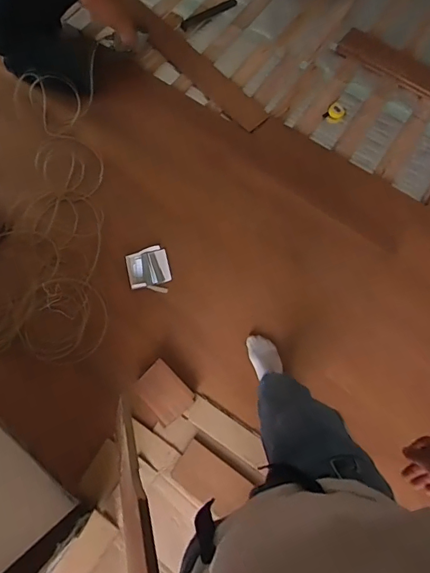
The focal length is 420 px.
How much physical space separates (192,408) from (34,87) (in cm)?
140.0

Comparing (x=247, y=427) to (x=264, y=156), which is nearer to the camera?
(x=247, y=427)

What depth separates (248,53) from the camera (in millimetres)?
1830

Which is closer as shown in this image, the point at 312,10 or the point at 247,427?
the point at 247,427

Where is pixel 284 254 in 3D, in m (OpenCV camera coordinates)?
(0.259, -0.127, 1.594)

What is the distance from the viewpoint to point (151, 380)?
1.435 m

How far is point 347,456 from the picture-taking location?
2.314 feet

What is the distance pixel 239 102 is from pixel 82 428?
1455 mm

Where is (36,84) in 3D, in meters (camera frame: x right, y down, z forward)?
(-0.748, -0.843, 1.588)

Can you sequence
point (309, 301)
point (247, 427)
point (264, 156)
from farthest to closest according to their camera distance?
1. point (264, 156)
2. point (309, 301)
3. point (247, 427)

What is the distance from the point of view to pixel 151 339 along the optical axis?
4.998 ft

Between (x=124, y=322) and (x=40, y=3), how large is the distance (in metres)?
1.243

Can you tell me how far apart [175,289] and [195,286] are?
0.242 feet

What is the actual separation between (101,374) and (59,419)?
0.630 feet

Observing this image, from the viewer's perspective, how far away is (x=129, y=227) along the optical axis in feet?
5.440

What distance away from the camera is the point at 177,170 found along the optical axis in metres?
1.654

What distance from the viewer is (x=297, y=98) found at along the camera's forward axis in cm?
172.4

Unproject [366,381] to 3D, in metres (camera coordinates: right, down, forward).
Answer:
(0.500, 0.301, 1.515)

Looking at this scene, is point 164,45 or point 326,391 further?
point 164,45

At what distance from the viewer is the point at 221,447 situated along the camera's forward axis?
141.1cm

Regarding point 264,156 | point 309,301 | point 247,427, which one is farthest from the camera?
point 264,156

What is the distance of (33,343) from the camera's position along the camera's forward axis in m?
1.483

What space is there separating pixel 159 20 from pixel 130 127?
598 mm
